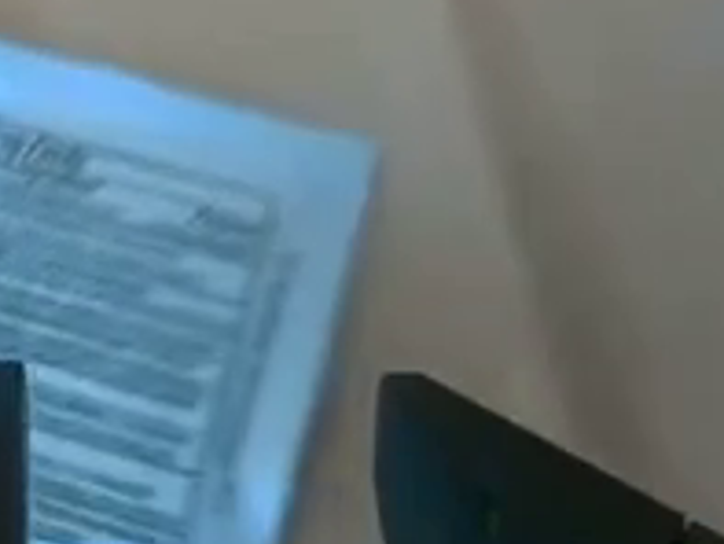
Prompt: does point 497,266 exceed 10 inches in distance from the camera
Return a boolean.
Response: False

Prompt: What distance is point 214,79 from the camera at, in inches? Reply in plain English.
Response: From the viewpoint of this photo, point 214,79 is 5.0 inches away.

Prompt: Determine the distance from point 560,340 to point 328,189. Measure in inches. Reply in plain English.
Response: A string stretched from point 560,340 to point 328,189 would measure 1.1 inches.

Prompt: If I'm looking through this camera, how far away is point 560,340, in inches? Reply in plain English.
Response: From the lens, point 560,340 is about 5.0 inches away.

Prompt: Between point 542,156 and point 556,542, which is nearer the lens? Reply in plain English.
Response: Comparing point 556,542 and point 542,156, the smaller distance from the camera belongs to point 556,542.

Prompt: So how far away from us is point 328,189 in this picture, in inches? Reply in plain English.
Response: In this image, the depth of point 328,189 is roughly 5.0 inches.

